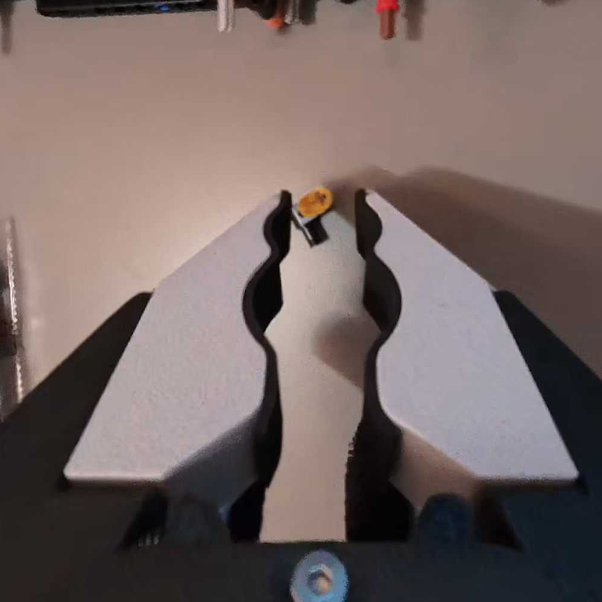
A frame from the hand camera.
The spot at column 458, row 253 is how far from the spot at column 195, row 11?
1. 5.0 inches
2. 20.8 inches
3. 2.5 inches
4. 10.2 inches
1.
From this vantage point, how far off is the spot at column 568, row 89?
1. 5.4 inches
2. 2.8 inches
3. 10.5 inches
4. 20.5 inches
1.
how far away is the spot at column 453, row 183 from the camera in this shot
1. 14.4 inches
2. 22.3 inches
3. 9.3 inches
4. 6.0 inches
4.
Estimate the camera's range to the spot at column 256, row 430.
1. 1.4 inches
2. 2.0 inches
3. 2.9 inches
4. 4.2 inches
3.
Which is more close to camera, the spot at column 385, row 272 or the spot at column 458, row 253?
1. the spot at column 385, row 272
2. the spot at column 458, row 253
1.
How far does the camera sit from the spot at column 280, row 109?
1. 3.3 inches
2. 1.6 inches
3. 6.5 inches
3.
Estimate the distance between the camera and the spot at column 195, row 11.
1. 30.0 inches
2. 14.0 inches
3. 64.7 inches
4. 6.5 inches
4.
